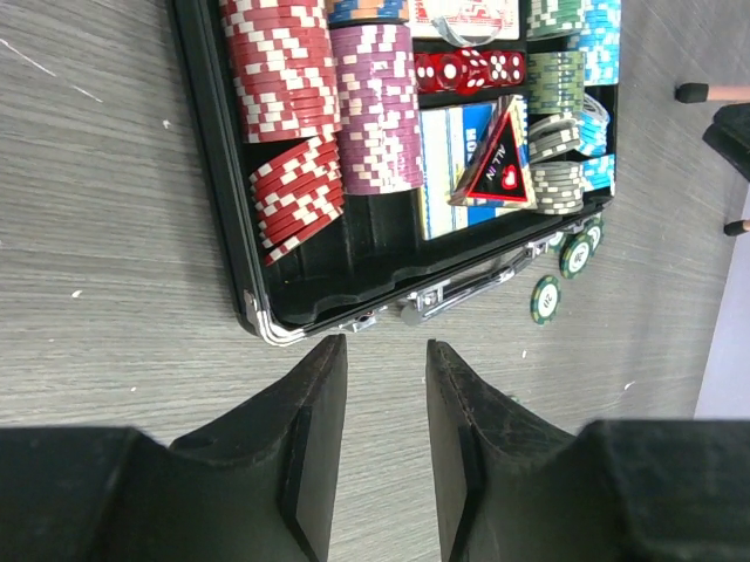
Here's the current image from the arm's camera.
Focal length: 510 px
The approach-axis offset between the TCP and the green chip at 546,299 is 169 mm.
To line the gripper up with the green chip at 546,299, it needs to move 128 mm right.
